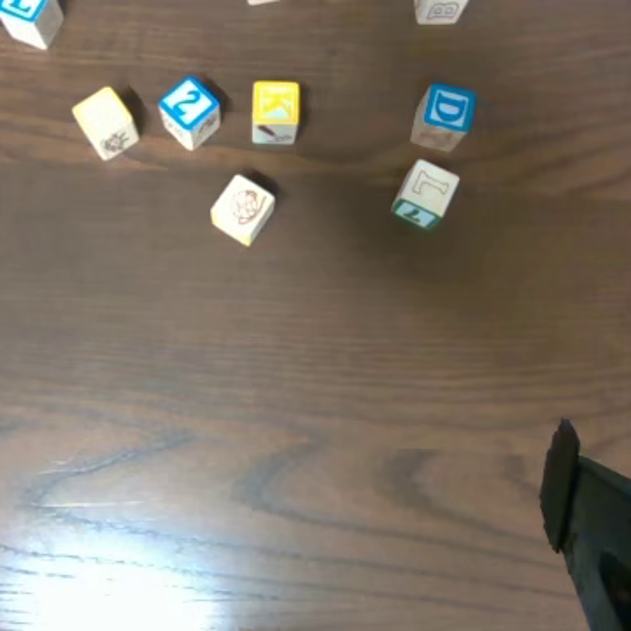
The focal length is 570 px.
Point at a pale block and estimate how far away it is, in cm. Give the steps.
Pixel: (242, 209)
Opposite edges: (226, 233), (257, 187)
Span in the image = √((257 − 226)² + (233 − 187)²) = 55 px
Actual span ≈ 3.6 cm
Depth = focal length × actual span / span in the image = 570 × 3.6 / 55 = 37.3 cm
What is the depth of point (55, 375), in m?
0.37
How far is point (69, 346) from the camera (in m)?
0.38
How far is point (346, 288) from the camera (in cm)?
38.6
